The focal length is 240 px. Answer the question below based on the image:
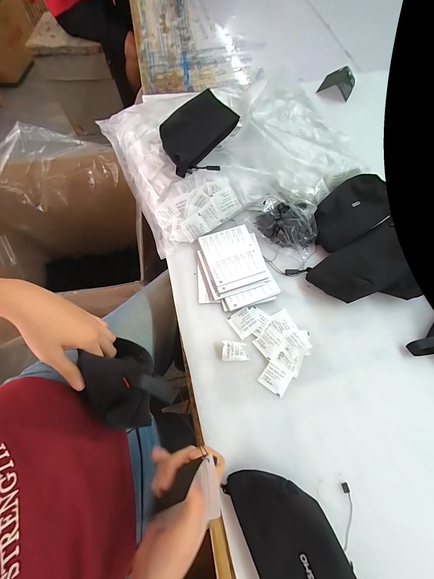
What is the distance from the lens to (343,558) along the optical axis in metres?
0.252

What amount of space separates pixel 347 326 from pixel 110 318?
42.7 centimetres

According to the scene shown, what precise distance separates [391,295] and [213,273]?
298 millimetres

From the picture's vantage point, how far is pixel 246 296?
394mm

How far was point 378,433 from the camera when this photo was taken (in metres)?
0.335

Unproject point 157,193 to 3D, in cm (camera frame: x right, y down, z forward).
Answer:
(-10.9, -17.6, 43.0)

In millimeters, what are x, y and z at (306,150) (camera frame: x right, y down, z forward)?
(179, -279, 473)

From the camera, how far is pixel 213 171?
0.414m

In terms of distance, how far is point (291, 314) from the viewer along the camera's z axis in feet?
1.287

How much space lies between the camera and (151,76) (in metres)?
0.720

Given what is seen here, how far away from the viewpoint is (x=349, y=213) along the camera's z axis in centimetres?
44.2

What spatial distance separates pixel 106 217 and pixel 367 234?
0.943 m

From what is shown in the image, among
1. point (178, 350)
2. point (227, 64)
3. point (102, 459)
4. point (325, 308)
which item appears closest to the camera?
point (102, 459)

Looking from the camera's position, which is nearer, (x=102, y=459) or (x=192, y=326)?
(x=102, y=459)

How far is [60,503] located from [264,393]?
255 mm

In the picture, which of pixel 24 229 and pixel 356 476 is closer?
pixel 356 476

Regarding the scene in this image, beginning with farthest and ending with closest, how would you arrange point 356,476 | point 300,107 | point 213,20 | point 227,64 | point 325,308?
point 213,20 → point 227,64 → point 300,107 → point 325,308 → point 356,476

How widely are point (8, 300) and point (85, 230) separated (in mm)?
904

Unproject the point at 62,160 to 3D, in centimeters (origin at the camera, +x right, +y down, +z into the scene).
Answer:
(-49.8, -41.6, 75.9)

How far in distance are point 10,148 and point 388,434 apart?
3.816 ft

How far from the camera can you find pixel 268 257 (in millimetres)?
434

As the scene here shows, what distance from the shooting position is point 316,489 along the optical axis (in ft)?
0.983

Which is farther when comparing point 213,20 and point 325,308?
point 213,20
